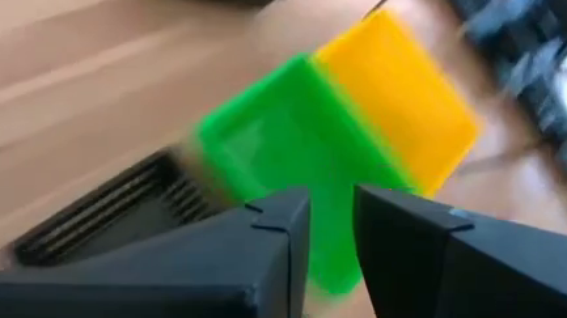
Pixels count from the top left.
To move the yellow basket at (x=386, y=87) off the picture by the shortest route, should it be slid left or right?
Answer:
right
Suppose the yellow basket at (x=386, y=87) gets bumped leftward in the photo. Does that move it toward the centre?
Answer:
yes
